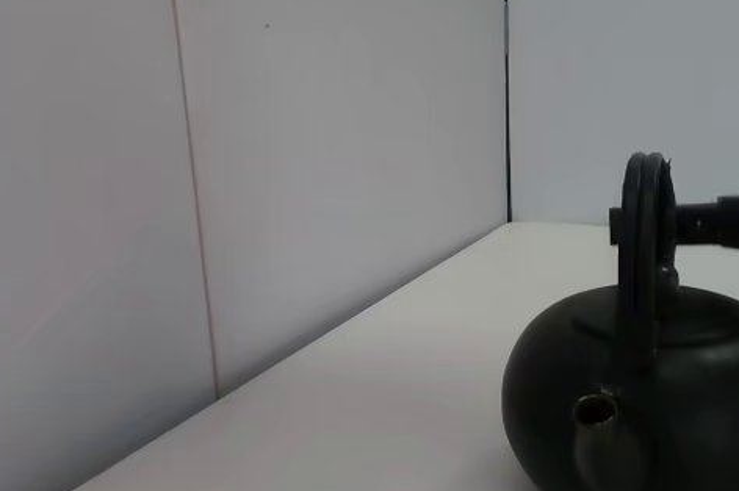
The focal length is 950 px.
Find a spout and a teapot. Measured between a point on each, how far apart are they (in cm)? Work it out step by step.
Spout: pixel (611, 463), depth ≈ 37.4 cm
Teapot: pixel (659, 401), depth ≈ 37.3 cm
Offset in the image plane ≈ 3.1 cm
Depth offset = 37.4 - 37.3 = 0.1 cm
Straight-line distance = √(offset in the image plane² + depth offset²) = √(3.1² + 0.1²) = 3.1 cm
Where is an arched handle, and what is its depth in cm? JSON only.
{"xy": [647, 257], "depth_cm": 37.5}
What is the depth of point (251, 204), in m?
0.596
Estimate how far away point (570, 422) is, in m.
0.389
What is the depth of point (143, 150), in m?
0.517
